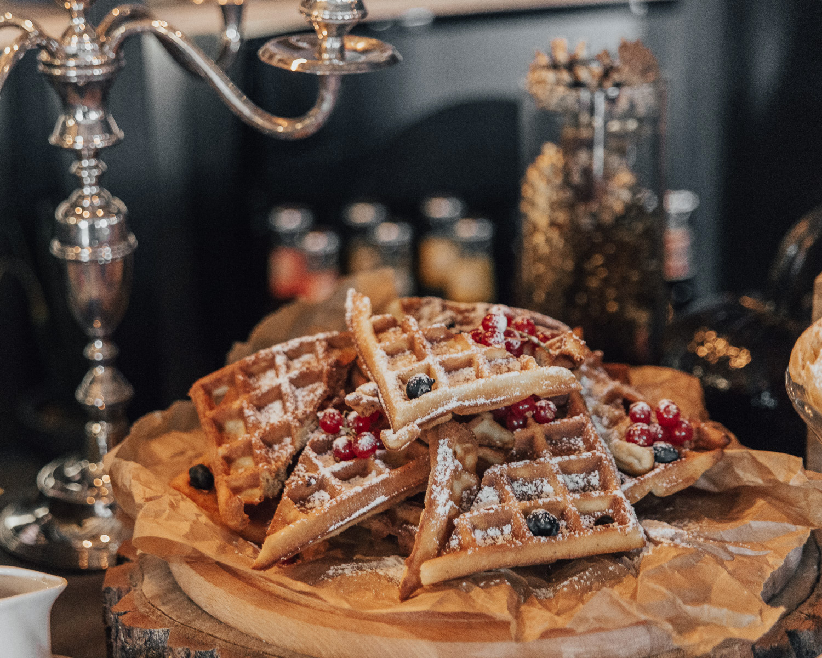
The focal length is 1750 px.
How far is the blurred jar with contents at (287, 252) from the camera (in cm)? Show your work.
Endpoints: (289, 206), (289, 299)
Real size ≈ 7.5 cm
Apparent size = 299 − 206 = 93 px
Depth = focal length × real size / apparent size = 1750 × 7.5 / 93 = 141.1 cm
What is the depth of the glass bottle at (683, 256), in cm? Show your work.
Endpoints: (681, 189), (681, 308)
Real size ≈ 9.3 cm
Apparent size = 308 − 189 = 119 px
Depth = focal length × real size / apparent size = 1750 × 9.3 / 119 = 136.8 cm
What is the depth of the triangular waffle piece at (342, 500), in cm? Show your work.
Endpoints: (256, 558), (429, 469)
Real size ≈ 9.1 cm
Apparent size = √((429 − 256)² + (558 − 469)²) = 195 px
Depth = focal length × real size / apparent size = 1750 × 9.1 / 195 = 81.7 cm
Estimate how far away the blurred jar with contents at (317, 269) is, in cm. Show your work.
Endpoints: (319, 231), (319, 300)
Real size ≈ 5.4 cm
Apparent size = 300 − 231 = 69 px
Depth = focal length × real size / apparent size = 1750 × 5.4 / 69 = 137.0 cm
